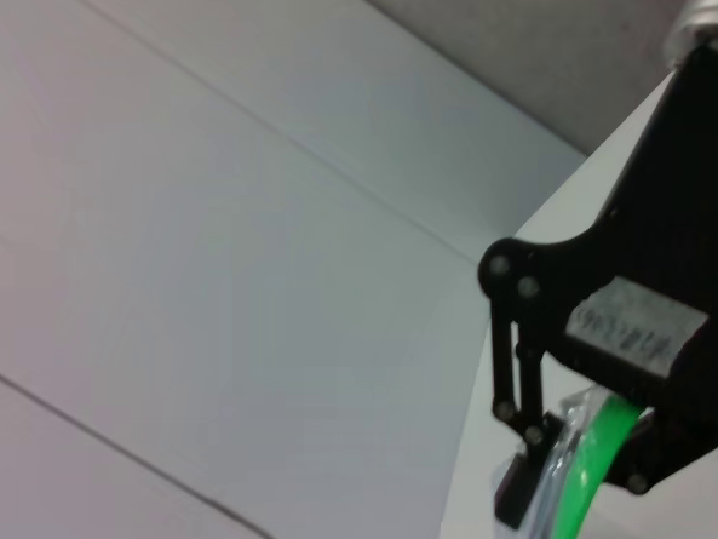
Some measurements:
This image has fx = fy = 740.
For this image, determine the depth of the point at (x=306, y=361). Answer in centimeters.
57.1 cm.
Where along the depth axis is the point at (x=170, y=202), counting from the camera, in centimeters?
59.7 cm.
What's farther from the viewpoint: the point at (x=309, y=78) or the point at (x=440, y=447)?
The point at (x=309, y=78).
